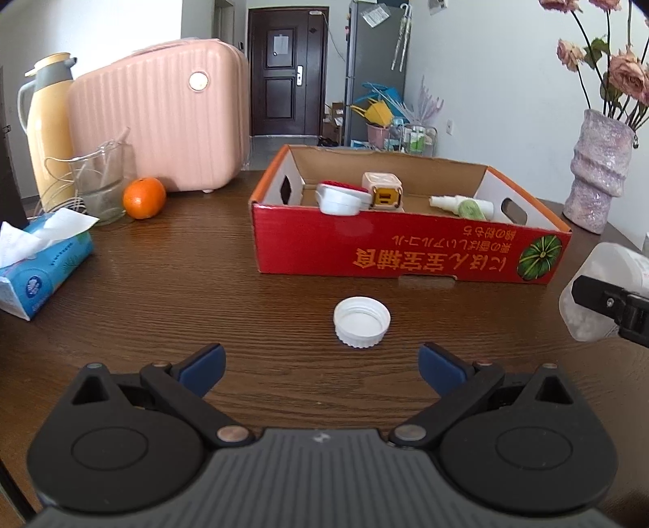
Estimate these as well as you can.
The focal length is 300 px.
Checking the white lint brush at (340, 199) against the cream cube charger at (383, 191), the one with less depth is the white lint brush.
In the depth comparison of the spot at pixel (498, 355) and the spray bottle at (462, 205), the closer one is the spot at pixel (498, 355).
The camera is separated from the spot at pixel (117, 383) by 3.0 inches.
When the spot at pixel (120, 239) and the spot at pixel (355, 22) are compared by camera distance, the farther is the spot at pixel (355, 22).
The spot at pixel (498, 412) appears at a camera distance of 2.4 inches.
The direct distance between the spot at pixel (355, 22) and the spray bottle at (462, 205) works out to 108.8 inches.
Looking through the camera, the spot at pixel (207, 119) is about 14.1 inches away.
